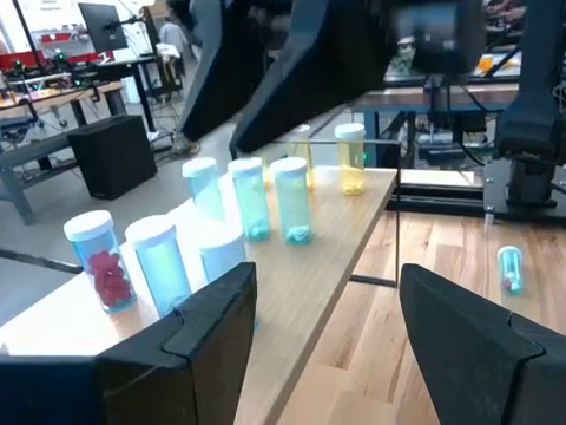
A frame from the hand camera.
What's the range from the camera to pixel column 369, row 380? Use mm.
approximately 339 mm
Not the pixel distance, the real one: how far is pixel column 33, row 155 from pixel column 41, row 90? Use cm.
approximately 70.1 cm
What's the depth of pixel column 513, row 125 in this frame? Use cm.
approximately 50.6 cm
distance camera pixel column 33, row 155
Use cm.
approximately 309.9 cm
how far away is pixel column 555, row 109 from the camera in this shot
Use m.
approximately 0.474 m
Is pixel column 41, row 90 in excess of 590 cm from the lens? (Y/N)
N
